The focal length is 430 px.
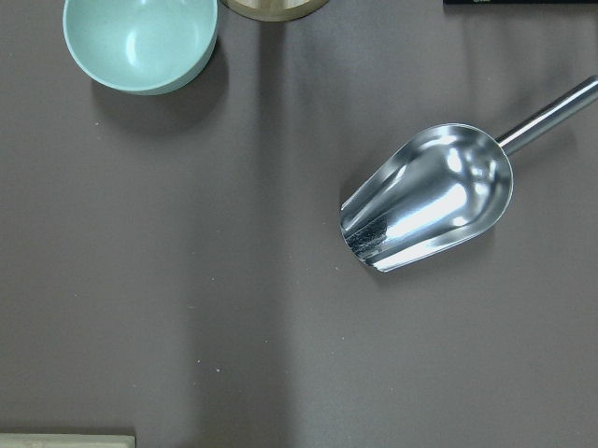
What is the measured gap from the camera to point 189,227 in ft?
1.339

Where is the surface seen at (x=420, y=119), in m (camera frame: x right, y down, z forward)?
(0.112, -0.097, 0.405)

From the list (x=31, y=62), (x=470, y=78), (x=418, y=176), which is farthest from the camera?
(x=31, y=62)

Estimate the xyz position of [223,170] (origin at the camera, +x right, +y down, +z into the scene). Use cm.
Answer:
(-7.3, -5.0, 41.1)

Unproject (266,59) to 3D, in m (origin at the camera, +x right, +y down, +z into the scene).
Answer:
(-0.032, -0.158, 0.418)

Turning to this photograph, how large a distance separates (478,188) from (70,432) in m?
0.429

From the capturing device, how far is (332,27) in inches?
16.40

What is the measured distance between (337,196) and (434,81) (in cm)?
14.1

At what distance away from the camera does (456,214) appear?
0.370 m

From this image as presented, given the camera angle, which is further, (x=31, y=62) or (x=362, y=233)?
(x=31, y=62)

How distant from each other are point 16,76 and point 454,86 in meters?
0.430

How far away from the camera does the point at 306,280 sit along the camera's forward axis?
0.398m

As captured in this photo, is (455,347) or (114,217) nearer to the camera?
(455,347)

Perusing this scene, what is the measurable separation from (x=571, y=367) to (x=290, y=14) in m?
0.412

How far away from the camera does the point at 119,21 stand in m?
0.413

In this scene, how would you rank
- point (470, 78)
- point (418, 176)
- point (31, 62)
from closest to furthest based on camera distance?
1. point (418, 176)
2. point (470, 78)
3. point (31, 62)

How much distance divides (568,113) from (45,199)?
0.477 meters

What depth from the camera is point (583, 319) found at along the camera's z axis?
1.250ft

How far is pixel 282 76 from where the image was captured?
0.415 meters

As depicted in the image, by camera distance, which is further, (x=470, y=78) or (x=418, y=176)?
(x=470, y=78)

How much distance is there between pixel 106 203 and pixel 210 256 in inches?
4.51

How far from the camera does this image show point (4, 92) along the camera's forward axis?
43.0 centimetres

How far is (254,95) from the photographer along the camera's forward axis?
1.362 ft
